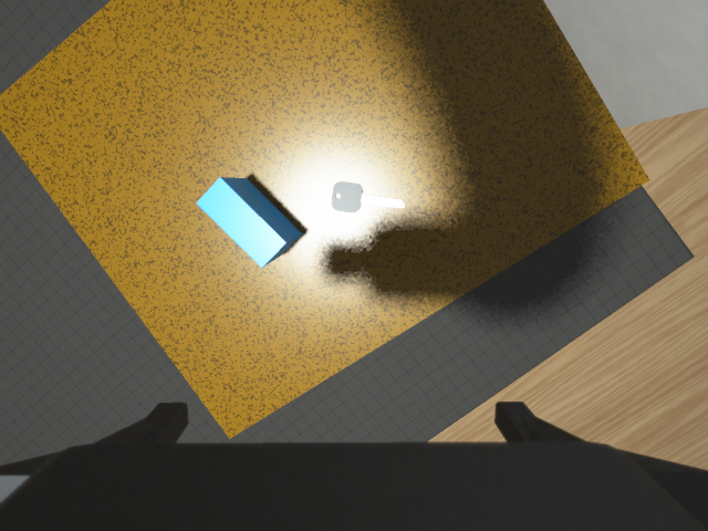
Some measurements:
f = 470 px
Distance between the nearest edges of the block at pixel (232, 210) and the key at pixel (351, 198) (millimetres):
33 mm
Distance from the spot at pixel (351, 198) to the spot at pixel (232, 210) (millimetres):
94 mm
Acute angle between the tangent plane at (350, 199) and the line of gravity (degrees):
90 deg
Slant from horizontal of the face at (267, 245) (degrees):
0 deg
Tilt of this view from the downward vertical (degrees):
11 deg
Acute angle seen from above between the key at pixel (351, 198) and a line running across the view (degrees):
8 deg
